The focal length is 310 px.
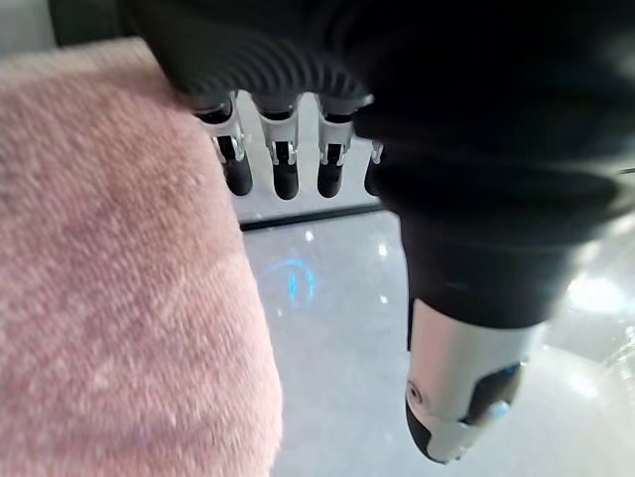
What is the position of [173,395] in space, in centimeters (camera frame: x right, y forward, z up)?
(-6.0, 12.4, -5.5)

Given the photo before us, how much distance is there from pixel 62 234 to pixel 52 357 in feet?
0.141

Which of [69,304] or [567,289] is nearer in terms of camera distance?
[567,289]

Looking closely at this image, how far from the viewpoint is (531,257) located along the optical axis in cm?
6.5

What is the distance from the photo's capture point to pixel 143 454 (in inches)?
4.75

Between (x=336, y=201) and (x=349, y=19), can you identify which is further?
(x=336, y=201)

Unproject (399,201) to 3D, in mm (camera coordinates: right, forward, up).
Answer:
(17, 69, 12)

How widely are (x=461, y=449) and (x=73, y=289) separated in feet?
0.495

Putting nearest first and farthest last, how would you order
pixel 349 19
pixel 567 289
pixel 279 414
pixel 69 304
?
pixel 349 19 < pixel 567 289 < pixel 69 304 < pixel 279 414

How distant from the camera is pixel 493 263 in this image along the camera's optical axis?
68 mm

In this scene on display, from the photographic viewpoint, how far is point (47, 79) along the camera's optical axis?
0.101 meters

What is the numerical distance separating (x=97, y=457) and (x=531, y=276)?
0.153m

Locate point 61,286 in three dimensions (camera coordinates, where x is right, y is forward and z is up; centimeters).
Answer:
(-8.2, 9.7, -0.9)

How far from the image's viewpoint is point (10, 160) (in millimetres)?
98

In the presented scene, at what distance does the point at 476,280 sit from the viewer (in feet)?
0.238

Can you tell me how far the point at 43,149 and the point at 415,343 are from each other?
0.453ft

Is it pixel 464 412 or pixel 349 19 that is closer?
pixel 349 19

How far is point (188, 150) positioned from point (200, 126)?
1.1cm

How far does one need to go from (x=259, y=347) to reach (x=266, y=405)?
0.030 m

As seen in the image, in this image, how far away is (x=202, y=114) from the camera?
0.118 meters

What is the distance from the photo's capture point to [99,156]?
0.356 ft

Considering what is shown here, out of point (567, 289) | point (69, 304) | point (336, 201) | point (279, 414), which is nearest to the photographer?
point (567, 289)

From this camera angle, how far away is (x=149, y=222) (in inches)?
4.55
